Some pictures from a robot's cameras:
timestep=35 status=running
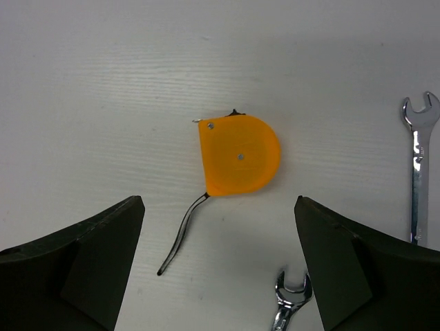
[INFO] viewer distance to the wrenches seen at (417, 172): 19.1 cm
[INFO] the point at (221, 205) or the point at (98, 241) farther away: The point at (221, 205)
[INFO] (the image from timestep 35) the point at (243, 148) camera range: 19.0 cm
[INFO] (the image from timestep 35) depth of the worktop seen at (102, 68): 22.4 cm
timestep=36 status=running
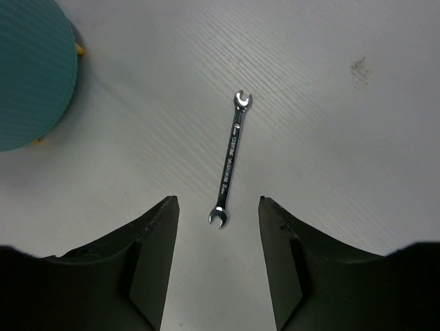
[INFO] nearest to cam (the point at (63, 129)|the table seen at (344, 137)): The table seen at (344, 137)
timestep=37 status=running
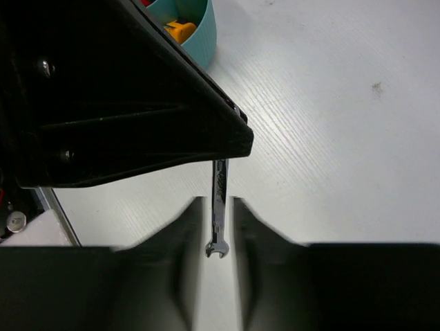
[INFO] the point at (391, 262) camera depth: 3.2 cm
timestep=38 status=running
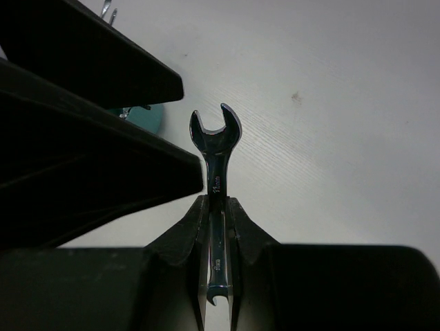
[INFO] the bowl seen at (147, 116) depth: 37.0 cm
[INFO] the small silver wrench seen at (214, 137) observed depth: 12.8 cm
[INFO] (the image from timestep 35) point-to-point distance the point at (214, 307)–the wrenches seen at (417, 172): 18.3 cm
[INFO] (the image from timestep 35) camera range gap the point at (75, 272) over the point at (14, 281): 2.3 cm
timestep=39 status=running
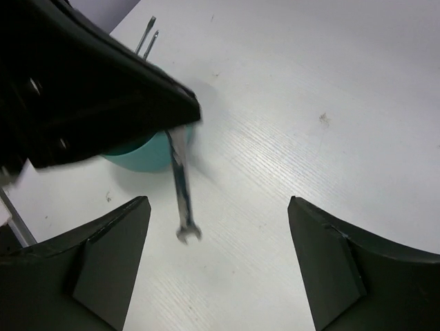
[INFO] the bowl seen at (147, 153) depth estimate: 36.2 cm
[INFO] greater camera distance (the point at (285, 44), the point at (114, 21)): The point at (114, 21)
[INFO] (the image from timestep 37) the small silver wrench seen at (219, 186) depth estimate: 14.0 cm
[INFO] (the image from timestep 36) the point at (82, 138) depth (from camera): 23.4 cm
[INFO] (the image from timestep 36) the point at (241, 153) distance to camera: 21.5 cm
